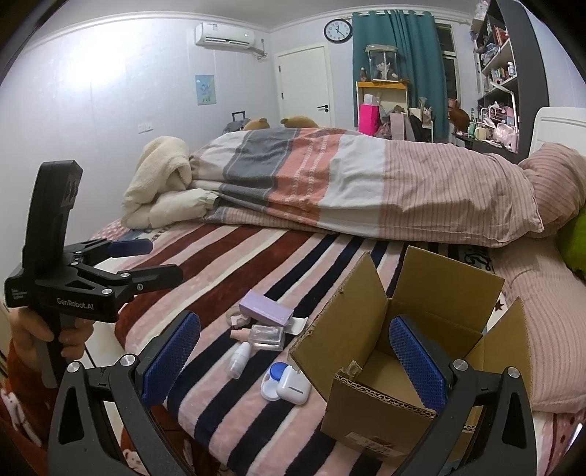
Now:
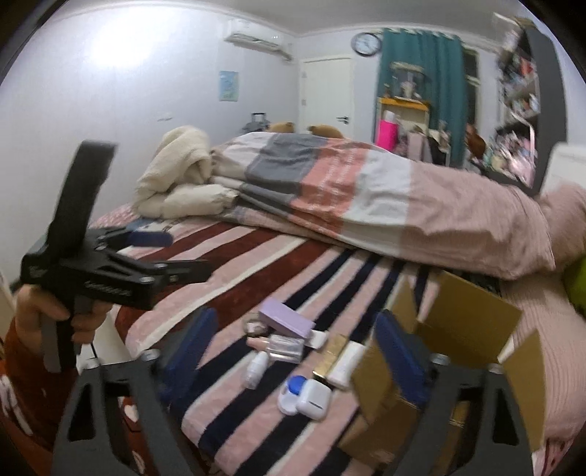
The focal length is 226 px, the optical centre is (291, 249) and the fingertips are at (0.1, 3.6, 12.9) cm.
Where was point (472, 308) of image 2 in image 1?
[444, 281]
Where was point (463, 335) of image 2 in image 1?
[439, 310]
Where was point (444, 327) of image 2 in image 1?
[418, 303]
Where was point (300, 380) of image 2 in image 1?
[282, 367]
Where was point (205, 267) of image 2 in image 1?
[172, 272]
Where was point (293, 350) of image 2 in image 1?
[274, 338]
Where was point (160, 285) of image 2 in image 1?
[125, 294]
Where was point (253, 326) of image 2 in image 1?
[235, 319]
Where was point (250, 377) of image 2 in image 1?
[233, 367]
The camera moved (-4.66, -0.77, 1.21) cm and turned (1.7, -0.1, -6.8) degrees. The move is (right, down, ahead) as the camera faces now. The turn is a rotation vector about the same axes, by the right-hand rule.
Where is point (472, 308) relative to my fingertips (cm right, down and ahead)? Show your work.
Match in image 1: (444, 281)
Lens distortion: too large to triangulate
Depth by eye: about 19.8 cm
Right of the camera: about 21.6 cm
Down from the camera: about 7.1 cm
From the fingertips = (right, down, depth) - fingertips = (21.6, 7.1, 19.8) - (0.1, 3.6, 12.9) = (21.5, 3.5, 6.9) cm
Between the fingers? no
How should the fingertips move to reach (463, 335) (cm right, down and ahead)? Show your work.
Match in image 1: (439, 310)
Lens distortion: too large to triangulate
Depth by eye: about 20.5 cm
Right of the camera: about 21.3 cm
Down from the camera: about 10.7 cm
From the fingertips = (right, down, depth) - fingertips = (21.3, 10.7, 20.5) - (0.1, 3.6, 12.9) = (21.2, 7.1, 7.6) cm
Between the fingers? no
